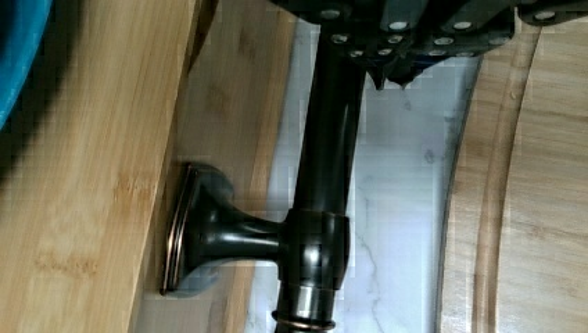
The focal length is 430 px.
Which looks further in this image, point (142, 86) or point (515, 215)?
point (515, 215)

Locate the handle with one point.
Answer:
(326, 174)

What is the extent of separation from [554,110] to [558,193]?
1.60 inches

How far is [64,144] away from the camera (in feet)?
0.39

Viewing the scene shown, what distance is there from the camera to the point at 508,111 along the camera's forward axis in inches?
8.40

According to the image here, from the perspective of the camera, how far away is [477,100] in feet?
0.71

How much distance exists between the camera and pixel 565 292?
196 mm

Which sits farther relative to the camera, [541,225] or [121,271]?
[541,225]

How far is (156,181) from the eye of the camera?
0.11 metres

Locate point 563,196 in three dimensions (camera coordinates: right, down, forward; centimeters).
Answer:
(12.4, 1.6, 20.3)

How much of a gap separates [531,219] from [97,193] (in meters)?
0.19

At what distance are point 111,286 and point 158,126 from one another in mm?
42

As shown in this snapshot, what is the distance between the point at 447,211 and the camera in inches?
8.41

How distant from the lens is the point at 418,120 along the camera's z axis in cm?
22.5

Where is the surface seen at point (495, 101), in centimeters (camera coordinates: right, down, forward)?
(9.8, -3.0, 21.6)

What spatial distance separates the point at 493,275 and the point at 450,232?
2.7 centimetres

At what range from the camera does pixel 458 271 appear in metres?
0.21
